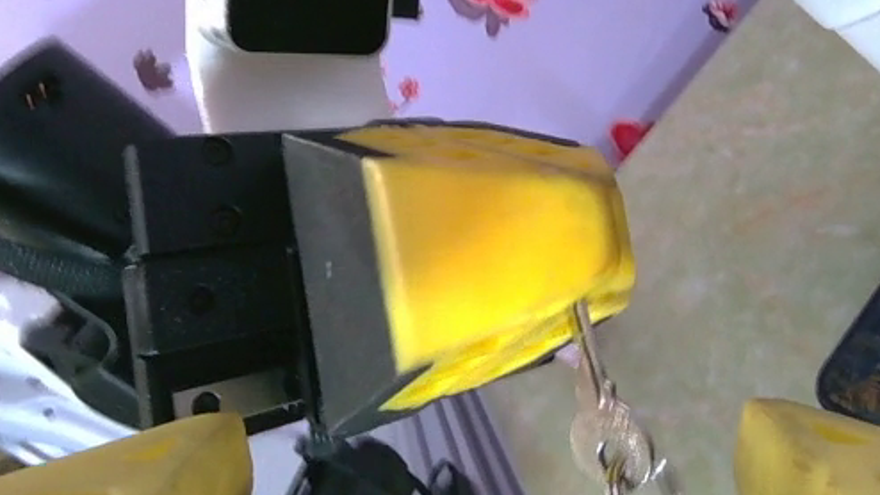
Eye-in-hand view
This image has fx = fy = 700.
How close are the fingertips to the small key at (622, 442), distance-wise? The gap between the jaw tips and the small key at (622, 442) is about 25 mm.
